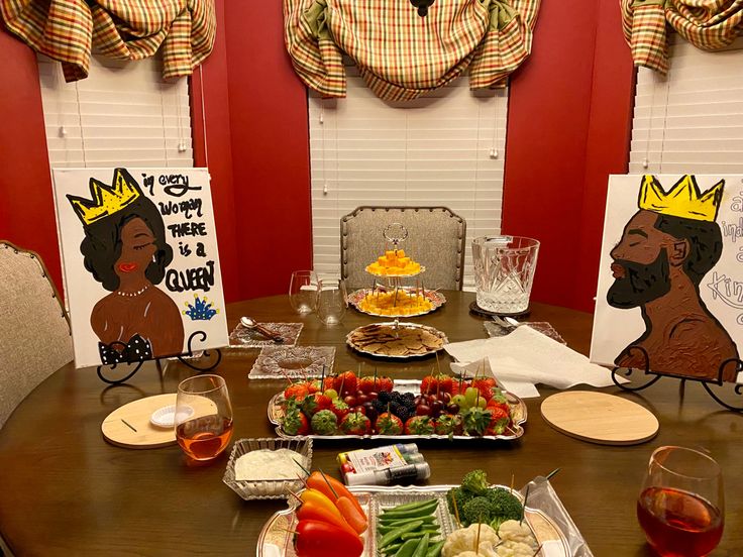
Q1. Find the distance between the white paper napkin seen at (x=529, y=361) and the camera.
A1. 1.54 m

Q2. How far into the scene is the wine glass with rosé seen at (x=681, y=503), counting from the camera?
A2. 0.99 m

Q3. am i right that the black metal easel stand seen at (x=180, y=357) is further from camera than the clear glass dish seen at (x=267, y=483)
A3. yes

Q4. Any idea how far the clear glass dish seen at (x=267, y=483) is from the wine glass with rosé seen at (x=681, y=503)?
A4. 0.50 m

